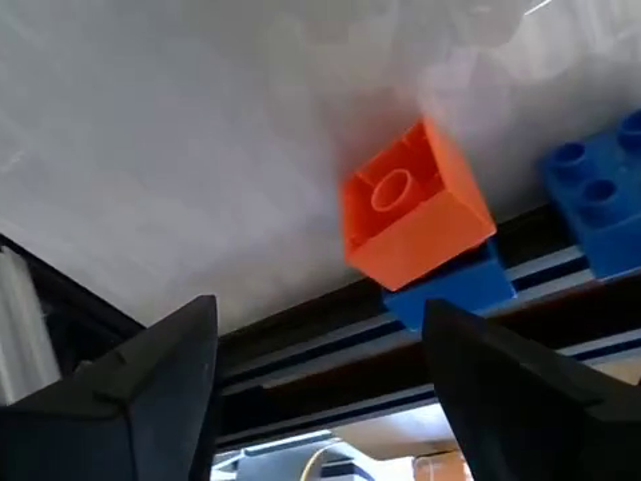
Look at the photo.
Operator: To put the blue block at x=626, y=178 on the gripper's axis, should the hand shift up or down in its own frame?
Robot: For pointing at the blue block at x=626, y=178, the required vertical shift in gripper coordinates is up.
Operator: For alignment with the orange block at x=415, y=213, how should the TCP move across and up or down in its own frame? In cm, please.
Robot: The in-plane displacement from the gripper axis to the orange block at x=415, y=213 amounts to 2.1 centimetres right and 2.5 centimetres up.
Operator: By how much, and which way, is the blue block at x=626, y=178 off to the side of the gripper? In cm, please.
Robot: The off-center distance of the blue block at x=626, y=178 from the gripper centerline is 7.6 centimetres right.
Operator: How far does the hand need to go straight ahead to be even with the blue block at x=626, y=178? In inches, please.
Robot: Moving straight along its axis, the tool tip reaches the level of the blue block at x=626, y=178 after 0.5 inches.
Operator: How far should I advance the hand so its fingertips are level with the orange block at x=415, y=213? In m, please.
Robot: Moving straight along its axis, the tool tip reaches the level of the orange block at x=415, y=213 after 0.007 metres.
